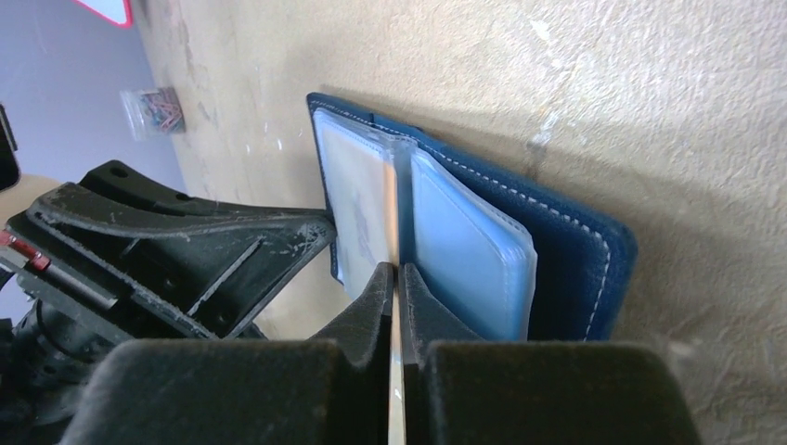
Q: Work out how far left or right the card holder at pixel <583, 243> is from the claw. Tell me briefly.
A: Probably 44 mm to the right.
